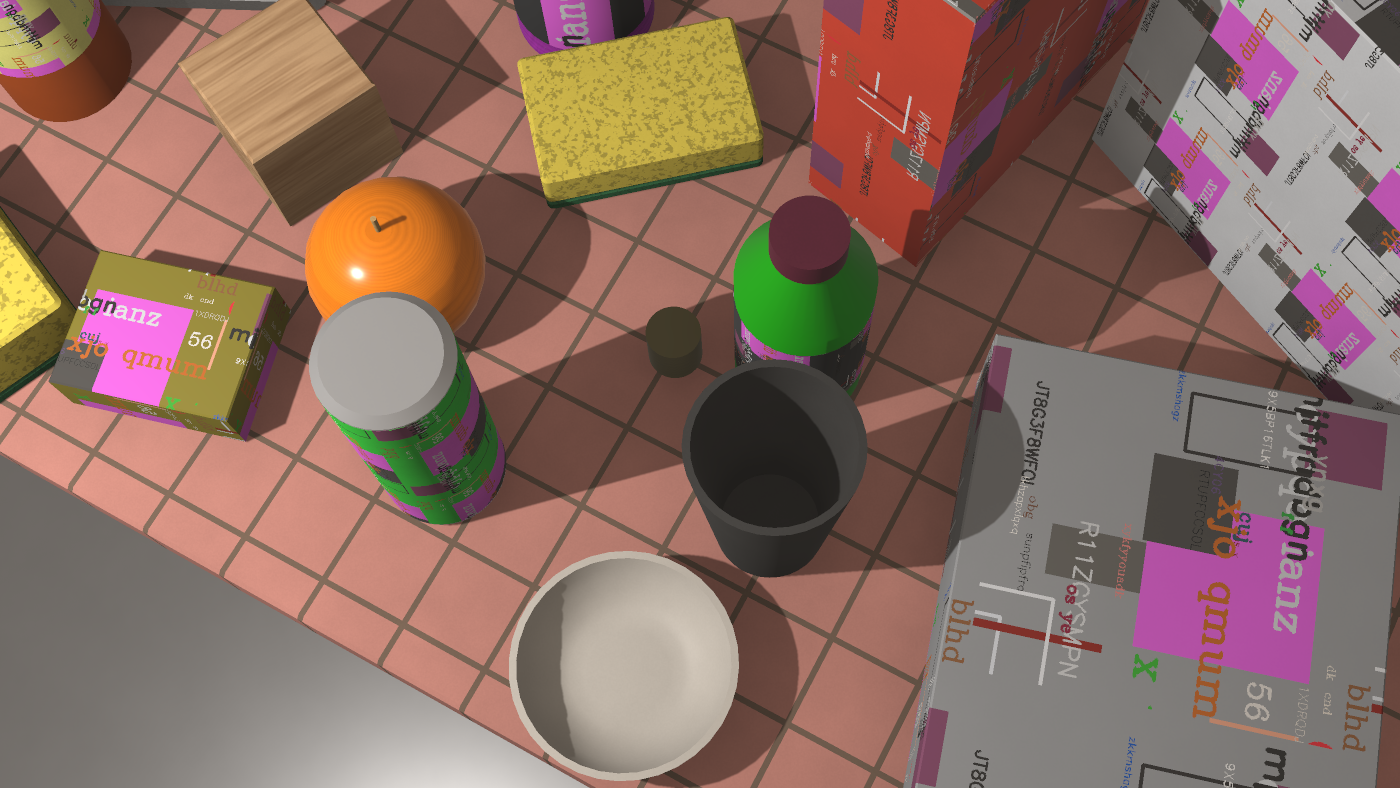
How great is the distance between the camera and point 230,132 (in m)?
0.680

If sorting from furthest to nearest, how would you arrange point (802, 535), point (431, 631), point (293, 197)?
point (293, 197) → point (431, 631) → point (802, 535)

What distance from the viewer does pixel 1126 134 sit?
70.7cm

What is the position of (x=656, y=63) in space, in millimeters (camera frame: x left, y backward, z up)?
(20, -725, 150)

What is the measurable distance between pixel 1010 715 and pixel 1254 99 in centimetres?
25.2

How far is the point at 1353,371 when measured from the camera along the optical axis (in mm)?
660

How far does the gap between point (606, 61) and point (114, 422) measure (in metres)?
0.271

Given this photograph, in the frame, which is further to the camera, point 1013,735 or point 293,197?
point 293,197

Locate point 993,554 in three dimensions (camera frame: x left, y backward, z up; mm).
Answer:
(-112, -612, -62)

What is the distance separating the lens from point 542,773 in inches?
58.02

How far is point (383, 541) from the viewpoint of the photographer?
2.233 feet

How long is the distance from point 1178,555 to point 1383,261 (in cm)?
13.4

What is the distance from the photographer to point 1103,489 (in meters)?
0.619

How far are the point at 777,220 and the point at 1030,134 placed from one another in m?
0.191

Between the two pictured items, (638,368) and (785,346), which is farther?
(638,368)

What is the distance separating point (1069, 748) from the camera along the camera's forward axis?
586 millimetres

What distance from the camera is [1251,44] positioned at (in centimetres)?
59.2
